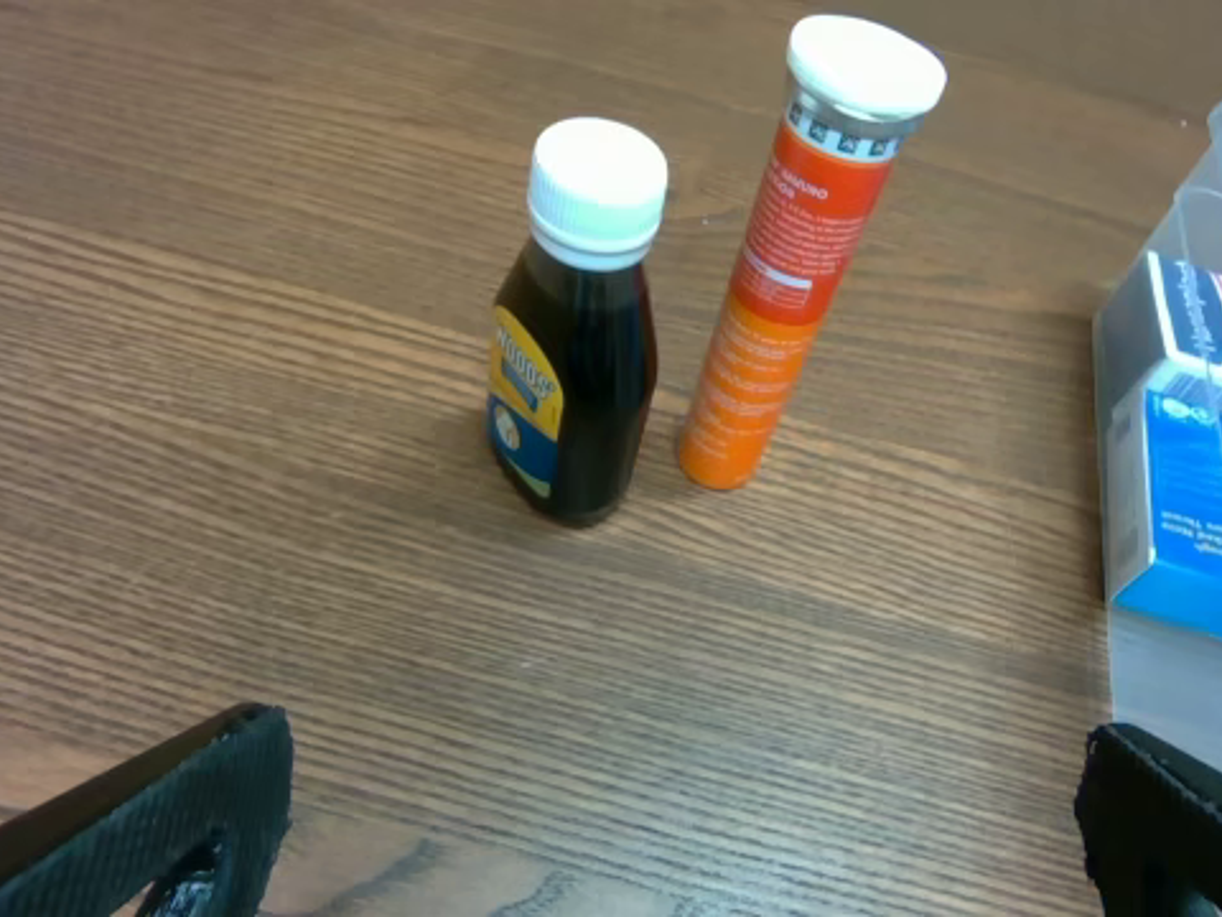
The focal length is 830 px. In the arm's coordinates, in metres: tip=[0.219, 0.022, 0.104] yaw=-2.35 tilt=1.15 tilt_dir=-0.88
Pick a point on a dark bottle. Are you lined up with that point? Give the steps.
Dark bottle: pixel (574, 342)
Spot straight below the gripper: below the image
Offset right in the image: about -0.017 m
Offset up in the image: about 0.114 m
Image right, in the arm's axes = (cos(yaw), sin(yaw)) = (cos(-2.35), sin(-2.35)) = (-0.703, -0.711)
Image up, in the arm's axes = (-sin(yaw), cos(yaw)) = (0.711, -0.703)
Move = offset right * image right + offset up * image up = -0.017 * (-0.703, -0.711) + 0.114 * (0.711, -0.703) = (0.093, -0.068) m
Target = tip + move = (0.219, 0.022) + (0.093, -0.068) = (0.312, -0.046) m
Length of the move = sqrt(0.093^2 + (-0.068)^2) = 0.115 m
Lined up (within 0.02 m)? 0.115 >= 0.02, so no
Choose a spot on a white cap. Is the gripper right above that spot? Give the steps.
White cap: pixel (596, 189)
Spot straight below the gripper: below the image
Offset right in the image: about -0.016 m
Offset up in the image: about 0.119 m
Image right, in the arm's axes = (cos(yaw), sin(yaw)) = (cos(-2.35), sin(-2.35)) = (-0.703, -0.711)
Image up, in the arm's axes = (-sin(yaw), cos(yaw)) = (0.711, -0.703)
Move = offset right * image right + offset up * image up = -0.016 * (-0.703, -0.711) + 0.119 * (0.711, -0.703) = (0.096, -0.072) m
Target = tip + move = (0.219, 0.022) + (0.096, -0.072) = (0.315, -0.050) m
Length of the move = sqrt(0.096^2 + (-0.072)^2) = 0.120 m
Lined up (within 0.02 m)? 0.120 >= 0.02, so no
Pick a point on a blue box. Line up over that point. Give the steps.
Blue box: pixel (1179, 582)
Spot straight below the gripper: below the image
Offset right in the image: about 0.176 m
Offset up in the image: about 0.098 m
Image right, in the arm's axes = (cos(yaw), sin(yaw)) = (cos(-2.35), sin(-2.35)) = (-0.703, -0.711)
Image up, in the arm's axes = (-sin(yaw), cos(yaw)) = (0.711, -0.703)
Move = offset right * image right + offset up * image up = 0.176 * (-0.703, -0.711) + 0.098 * (0.711, -0.703) = (-0.054, -0.194) m
Target = tip + move = (0.219, 0.022) + (-0.054, -0.194) = (0.165, -0.172) m
Length of the move = sqrt((-0.054)^2 + (-0.194)^2) = 0.201 m
Already lined up (within 0.02 m)? 0.201 >= 0.02, so no
